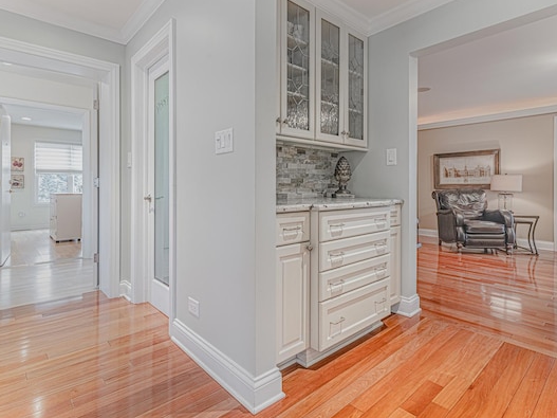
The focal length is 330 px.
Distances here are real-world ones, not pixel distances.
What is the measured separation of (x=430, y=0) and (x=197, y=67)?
1.69 m

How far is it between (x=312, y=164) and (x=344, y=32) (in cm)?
104

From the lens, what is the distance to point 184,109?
6.69ft

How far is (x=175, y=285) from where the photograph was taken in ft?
7.07

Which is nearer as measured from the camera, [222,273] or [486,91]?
[222,273]

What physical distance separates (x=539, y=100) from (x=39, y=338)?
6.97 m

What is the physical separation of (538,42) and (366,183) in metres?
2.25

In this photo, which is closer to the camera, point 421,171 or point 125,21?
point 125,21

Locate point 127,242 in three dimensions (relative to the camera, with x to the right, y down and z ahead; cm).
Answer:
(-135, 30, 295)

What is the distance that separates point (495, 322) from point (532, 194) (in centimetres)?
424

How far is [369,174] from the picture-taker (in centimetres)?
277

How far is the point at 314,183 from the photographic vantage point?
9.03 feet

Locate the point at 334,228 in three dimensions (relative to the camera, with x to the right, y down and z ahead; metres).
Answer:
(0.31, 0.11, 1.85)

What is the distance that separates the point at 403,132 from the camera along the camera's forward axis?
2.51 m

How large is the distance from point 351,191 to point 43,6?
2.79 metres

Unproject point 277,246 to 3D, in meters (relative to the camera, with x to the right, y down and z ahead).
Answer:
(-0.01, 0.18, 1.63)

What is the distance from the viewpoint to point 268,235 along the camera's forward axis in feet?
5.00

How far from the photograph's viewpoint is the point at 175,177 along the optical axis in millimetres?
2145

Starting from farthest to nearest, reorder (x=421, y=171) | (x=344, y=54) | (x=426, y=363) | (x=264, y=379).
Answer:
(x=421, y=171)
(x=344, y=54)
(x=426, y=363)
(x=264, y=379)

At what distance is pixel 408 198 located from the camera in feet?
8.24

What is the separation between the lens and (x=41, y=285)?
11.0 ft

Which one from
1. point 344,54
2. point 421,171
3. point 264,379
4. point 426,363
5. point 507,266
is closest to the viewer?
point 264,379

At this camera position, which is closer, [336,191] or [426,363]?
[426,363]
